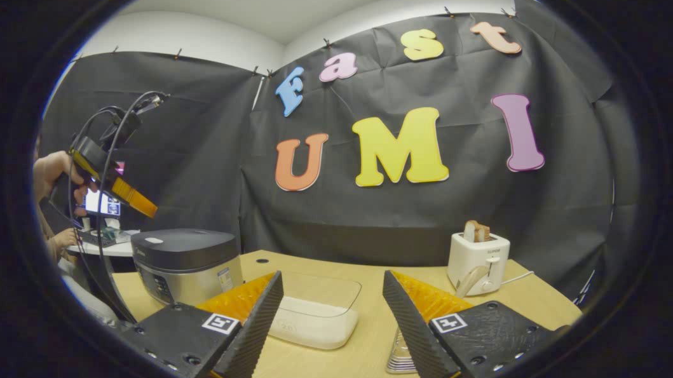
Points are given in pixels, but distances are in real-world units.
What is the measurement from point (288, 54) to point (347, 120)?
1.570 meters

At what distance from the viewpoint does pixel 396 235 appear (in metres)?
0.726

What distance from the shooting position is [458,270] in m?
0.461

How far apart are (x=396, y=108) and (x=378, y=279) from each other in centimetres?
72.0

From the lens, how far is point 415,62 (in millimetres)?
711

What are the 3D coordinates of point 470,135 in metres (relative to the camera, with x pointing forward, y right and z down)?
(0.581, 0.452, -0.209)

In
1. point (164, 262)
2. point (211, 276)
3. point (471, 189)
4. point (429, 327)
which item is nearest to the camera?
point (429, 327)

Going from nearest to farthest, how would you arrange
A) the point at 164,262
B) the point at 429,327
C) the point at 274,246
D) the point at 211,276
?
the point at 429,327 < the point at 164,262 < the point at 211,276 < the point at 274,246

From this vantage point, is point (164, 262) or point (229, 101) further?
point (229, 101)

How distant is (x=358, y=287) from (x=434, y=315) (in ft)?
1.820

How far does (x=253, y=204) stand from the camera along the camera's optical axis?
3.928 ft

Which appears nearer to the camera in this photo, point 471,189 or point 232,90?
point 471,189

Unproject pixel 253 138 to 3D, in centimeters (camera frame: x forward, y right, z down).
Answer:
(127.4, -54.7, -39.0)

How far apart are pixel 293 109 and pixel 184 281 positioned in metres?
1.150

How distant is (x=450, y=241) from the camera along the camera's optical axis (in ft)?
2.044

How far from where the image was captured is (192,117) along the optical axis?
100.5cm

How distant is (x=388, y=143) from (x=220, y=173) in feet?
3.288

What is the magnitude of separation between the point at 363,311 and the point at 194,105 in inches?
58.29

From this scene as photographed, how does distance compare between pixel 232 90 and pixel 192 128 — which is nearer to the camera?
pixel 192 128

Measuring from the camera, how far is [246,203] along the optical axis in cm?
121.7

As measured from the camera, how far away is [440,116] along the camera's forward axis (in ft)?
2.134

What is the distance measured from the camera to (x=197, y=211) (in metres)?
1.014

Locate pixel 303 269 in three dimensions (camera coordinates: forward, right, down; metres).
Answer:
(0.765, -0.129, 0.358)
